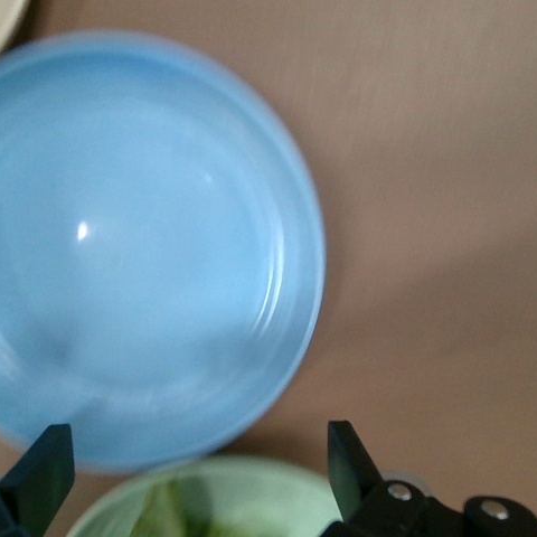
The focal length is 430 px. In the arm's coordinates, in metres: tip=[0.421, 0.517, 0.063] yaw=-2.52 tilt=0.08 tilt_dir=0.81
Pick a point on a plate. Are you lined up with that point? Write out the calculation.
Plate: pixel (110, 246)
Going straight down, the gripper lands at: (216, 377)
Gap right in the image ≈ -0.052 m
Gap up in the image ≈ 0.064 m
Image right, in the arm's axes = (cos(yaw), sin(yaw)) = (cos(-2.52), sin(-2.52)) = (-0.813, -0.582)
Image up, in the arm's axes = (-sin(yaw), cos(yaw)) = (0.582, -0.813)
Move = gap right × image right + gap up × image up = -0.052 × (-0.813, -0.582) + 0.064 × (0.582, -0.813) = (0.080, -0.022) m
Goal = tip + move = (0.421, 0.517) + (0.080, -0.022) = (0.501, 0.495) m
Distance to move = √(0.080² + (-0.022)²) = 0.083 m
Lined up (within 0.02 m)? 0.083 ≥ 0.02, so no
